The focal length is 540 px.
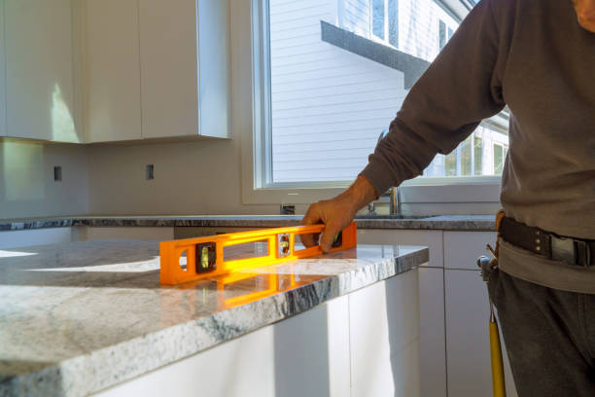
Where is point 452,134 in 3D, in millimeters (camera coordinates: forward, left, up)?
(1175, -340, 139)

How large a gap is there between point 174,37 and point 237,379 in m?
2.63

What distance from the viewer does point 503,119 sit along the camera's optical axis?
8.80 ft

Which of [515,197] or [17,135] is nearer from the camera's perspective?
[515,197]

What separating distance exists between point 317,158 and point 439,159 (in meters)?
0.69

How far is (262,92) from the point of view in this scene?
3.13 m

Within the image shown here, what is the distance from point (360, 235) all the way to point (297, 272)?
144 cm

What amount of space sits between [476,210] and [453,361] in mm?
817

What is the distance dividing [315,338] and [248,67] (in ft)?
8.42

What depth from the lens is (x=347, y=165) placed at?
9.68 ft

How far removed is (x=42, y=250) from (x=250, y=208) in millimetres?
1939

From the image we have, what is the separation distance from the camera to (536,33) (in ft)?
3.01

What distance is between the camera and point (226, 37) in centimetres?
315

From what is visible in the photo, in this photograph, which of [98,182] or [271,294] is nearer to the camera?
[271,294]

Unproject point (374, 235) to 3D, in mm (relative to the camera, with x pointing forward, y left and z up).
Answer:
(2197, -317, -153)

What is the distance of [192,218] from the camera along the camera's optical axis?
2.71 metres

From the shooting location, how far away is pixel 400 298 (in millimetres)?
1039

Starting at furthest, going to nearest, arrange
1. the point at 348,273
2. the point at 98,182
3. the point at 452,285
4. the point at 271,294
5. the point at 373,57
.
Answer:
the point at 98,182 > the point at 373,57 > the point at 452,285 > the point at 348,273 > the point at 271,294

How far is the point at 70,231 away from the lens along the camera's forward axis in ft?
9.53

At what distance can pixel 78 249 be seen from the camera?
3.97 ft

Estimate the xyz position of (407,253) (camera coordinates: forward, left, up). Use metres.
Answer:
(1.04, -0.21, -0.11)

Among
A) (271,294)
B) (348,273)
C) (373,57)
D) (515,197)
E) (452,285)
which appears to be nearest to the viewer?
(271,294)

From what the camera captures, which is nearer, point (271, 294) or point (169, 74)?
point (271, 294)
